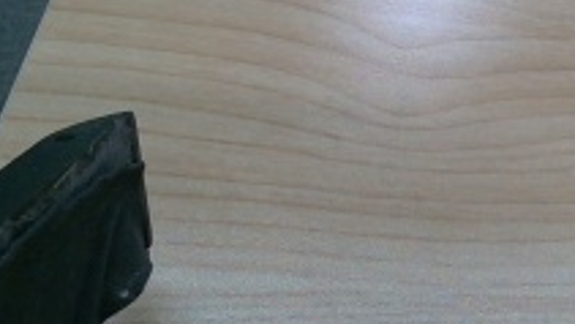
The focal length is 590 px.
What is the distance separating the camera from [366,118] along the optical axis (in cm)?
14.0

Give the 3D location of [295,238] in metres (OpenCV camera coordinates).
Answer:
(0.002, 0.015, 0.120)

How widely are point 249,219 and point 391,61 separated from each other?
60mm

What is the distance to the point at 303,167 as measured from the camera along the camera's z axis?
13.0 cm

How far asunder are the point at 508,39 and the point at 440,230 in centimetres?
7.2

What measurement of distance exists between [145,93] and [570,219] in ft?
0.330

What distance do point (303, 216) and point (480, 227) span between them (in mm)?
39

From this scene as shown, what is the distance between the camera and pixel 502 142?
5.53 inches

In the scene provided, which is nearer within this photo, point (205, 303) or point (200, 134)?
point (205, 303)

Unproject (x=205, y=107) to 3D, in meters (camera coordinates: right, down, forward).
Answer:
(-0.018, -0.012, 0.136)

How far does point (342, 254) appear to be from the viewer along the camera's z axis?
119 millimetres

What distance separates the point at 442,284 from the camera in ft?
0.384

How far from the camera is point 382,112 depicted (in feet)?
0.465

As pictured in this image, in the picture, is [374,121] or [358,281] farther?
[374,121]

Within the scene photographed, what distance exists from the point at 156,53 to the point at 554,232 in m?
0.101

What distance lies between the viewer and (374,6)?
0.164m

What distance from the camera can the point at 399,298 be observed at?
11.4 centimetres

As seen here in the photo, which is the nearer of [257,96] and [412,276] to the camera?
[412,276]

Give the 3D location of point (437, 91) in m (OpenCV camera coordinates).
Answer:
(0.039, -0.018, 0.148)

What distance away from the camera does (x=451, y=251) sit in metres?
0.122
